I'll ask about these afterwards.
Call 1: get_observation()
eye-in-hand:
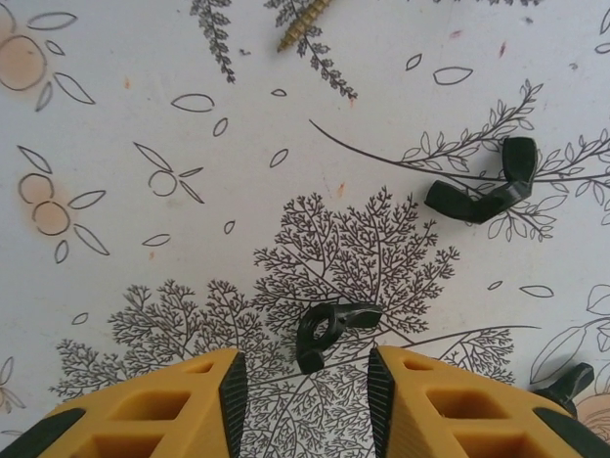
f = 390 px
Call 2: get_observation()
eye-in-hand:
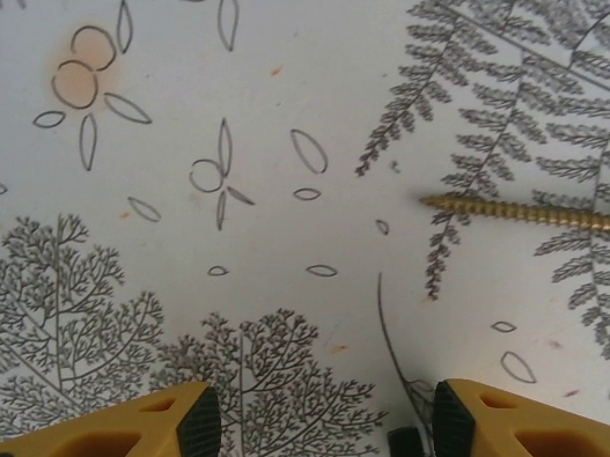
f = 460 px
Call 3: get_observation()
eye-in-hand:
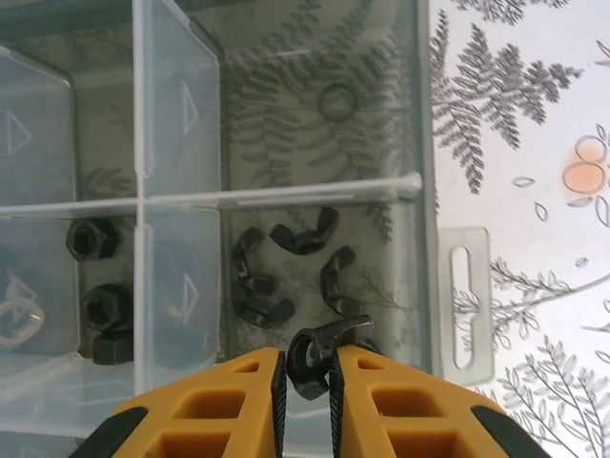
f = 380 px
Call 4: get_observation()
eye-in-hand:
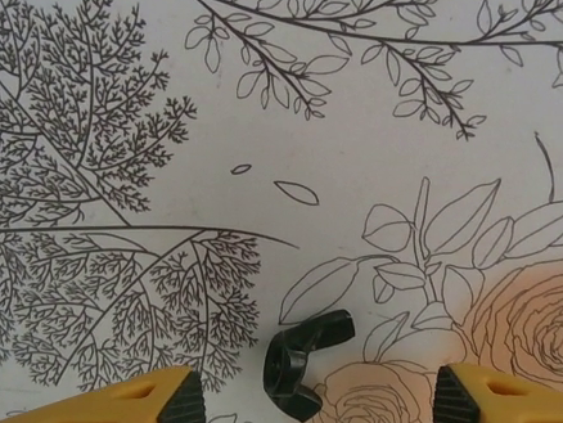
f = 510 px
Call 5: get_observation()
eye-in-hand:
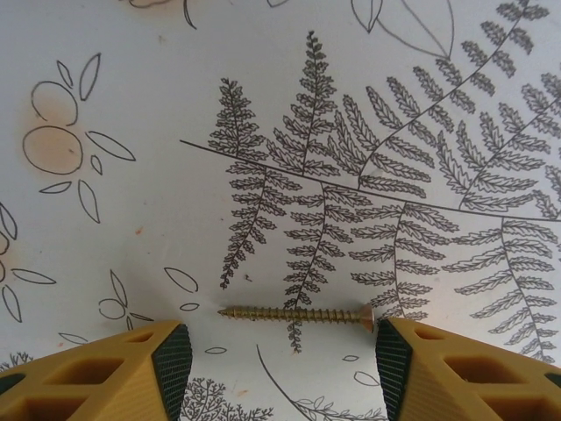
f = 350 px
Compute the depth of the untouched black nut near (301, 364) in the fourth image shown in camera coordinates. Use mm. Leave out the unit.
98
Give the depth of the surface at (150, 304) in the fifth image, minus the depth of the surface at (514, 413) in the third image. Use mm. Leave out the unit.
-48
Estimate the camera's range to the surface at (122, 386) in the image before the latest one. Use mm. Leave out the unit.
83
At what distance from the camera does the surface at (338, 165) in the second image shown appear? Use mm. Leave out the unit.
87
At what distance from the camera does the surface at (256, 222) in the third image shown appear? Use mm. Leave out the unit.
154
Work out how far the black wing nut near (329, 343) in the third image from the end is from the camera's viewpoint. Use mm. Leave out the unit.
89
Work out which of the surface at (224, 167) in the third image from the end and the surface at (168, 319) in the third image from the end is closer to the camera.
surface at (168, 319) in the third image from the end
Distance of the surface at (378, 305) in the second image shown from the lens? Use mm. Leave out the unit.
91
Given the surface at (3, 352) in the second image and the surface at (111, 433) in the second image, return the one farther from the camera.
surface at (3, 352) in the second image
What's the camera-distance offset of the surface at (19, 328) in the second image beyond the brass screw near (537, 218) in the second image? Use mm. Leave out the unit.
20
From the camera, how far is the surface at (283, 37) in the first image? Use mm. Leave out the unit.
86
